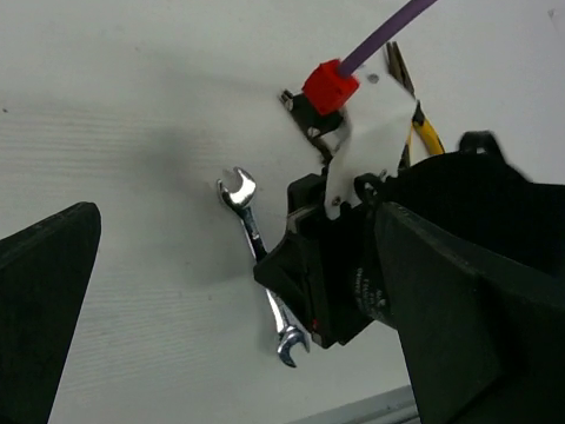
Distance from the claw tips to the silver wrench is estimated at 207 mm.
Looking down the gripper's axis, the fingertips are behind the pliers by 283 mm.
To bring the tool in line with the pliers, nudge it right.
